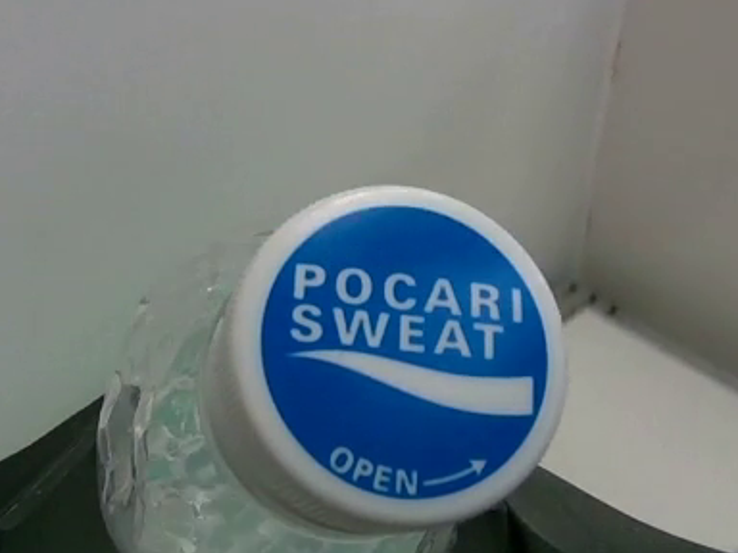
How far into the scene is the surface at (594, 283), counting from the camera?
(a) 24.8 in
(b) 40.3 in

b

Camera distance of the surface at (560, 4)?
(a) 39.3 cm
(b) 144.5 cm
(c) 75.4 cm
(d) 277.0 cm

c

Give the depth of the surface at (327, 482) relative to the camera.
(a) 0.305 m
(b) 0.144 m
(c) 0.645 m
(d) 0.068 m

d

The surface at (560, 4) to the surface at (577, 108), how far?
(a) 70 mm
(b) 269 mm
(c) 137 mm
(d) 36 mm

c

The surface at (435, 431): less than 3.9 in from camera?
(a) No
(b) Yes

b

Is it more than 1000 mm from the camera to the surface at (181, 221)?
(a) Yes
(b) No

b

